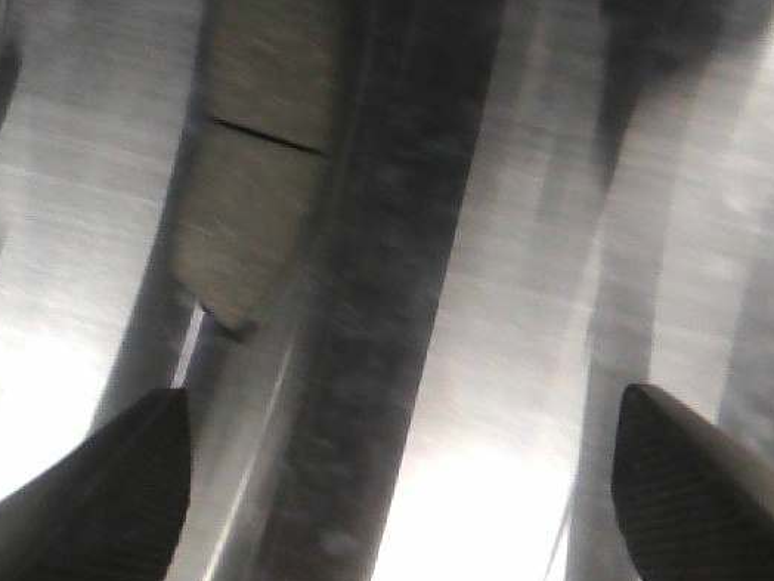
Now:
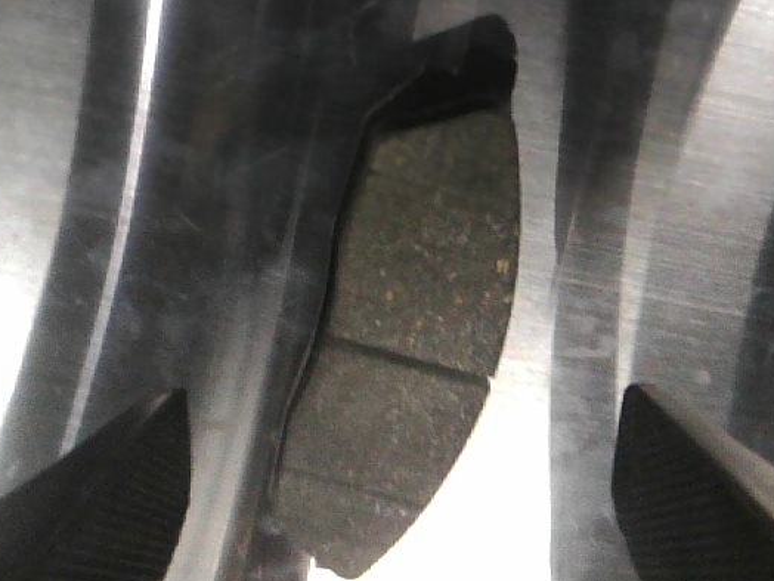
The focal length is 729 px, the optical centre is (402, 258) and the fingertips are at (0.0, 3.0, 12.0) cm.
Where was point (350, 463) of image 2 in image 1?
[232, 224]
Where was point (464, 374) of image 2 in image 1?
[308, 150]
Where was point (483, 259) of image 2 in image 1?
[310, 53]
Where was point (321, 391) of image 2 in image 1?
[205, 163]
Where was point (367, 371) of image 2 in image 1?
[235, 146]
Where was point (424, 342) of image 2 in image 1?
[275, 121]
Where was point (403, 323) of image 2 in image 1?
[258, 104]
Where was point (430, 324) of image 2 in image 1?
[277, 106]
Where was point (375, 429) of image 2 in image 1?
[247, 196]
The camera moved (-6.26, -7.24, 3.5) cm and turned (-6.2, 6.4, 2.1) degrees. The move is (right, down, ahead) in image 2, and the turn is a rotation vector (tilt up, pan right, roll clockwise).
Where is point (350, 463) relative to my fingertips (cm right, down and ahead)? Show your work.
Same point in image 1: (232, 224)
Lens distortion: small
With the camera's turn undone = (232, 224) rotated by (6.2, -6.4, -2.1) degrees = (138, 150)
Parallax in y = 150 - 463 = -313 px
Pixels from centre = 150 - 258 = -108 px
Depth = (focal length * move down - pixels from centre * move ahead) / parallax = (729 * (-7.24) - (-108) * 3.5) / (-313) = (-5277.96 - (-378)) / (-313) = -4899.96 / (-313) = 15.7 cm
Right of the camera = (x - centre x) * depth / focal length = (350 - 402) * 15.7 / 729 = -1.1 cm
Down from the camera = (y - centre y) * depth / focal length = (463 - 258) * 15.7 / 729 = 4.4 cm
From the fingertips = (right, down, depth) - fingertips = (-1.1, 4.4, 15.7) - (0.0, 3.0, 12.0) = (-1.1, 1.4, 3.7) cm
Would the fingertips close on that exact spot? no
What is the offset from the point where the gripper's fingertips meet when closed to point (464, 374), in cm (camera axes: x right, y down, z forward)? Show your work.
Same point in image 1: (308, 150)
Lens distortion: small
With the camera's turn undone = (308, 150) rotated by (6.2, -6.4, -2.1) degrees = (215, 70)
Parallax in y = 70 - 374 = -304 px
Pixels from centre = 70 - 258 = -188 px
Depth = (focal length * move down - pixels from centre * move ahead) / parallax = (729 * (-7.24) - (-188) * 3.5) / (-304) = (-5277.96 - (-658)) / (-304) = -4619.96 / (-304) = 15.2 cm
Right of the camera = (x - centre x) * depth / focal length = (464 - 402) * 15.2 / 729 = 1.3 cm
Down from the camera = (y - centre y) * depth / focal length = (374 - 258) * 15.2 / 729 = 2.4 cm
From the fingertips = (right, down, depth) - fingertips = (1.3, 2.4, 15.2) - (0.0, 3.0, 12.0) = (1.3, -0.6, 3.2) cm
Would the fingertips close on that exact spot? no
